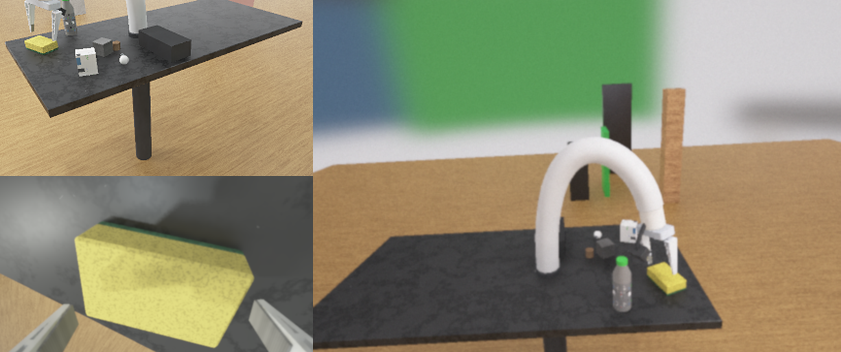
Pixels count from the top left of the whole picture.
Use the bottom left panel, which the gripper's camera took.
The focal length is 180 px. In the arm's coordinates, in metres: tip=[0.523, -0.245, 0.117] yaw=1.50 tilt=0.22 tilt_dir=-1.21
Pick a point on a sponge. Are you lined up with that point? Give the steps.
Sponge: pixel (161, 282)
Where the gripper would land: (168, 292)
Offset right in the image ≈ -0.005 m
Offset up in the image ≈ 0.008 m
Image right, in the arm's axes = (cos(yaw), sin(yaw)) = (cos(1.50), sin(1.50)) = (0.071, 0.997)
Image up, in the arm's axes = (-sin(yaw), cos(yaw)) = (-0.997, 0.071)
Move = offset right × image right + offset up × image up = -0.005 × (0.071, 0.997) + 0.008 × (-0.997, 0.071) = (-0.008, -0.004) m
Target = tip + move = (0.523, -0.245) + (-0.008, -0.004) = (0.515, -0.249) m
Length of the move = √((-0.008)² + (-0.004)²) = 0.009 m
Lined up (within 0.02 m)? 0.009 < 0.02, so yes
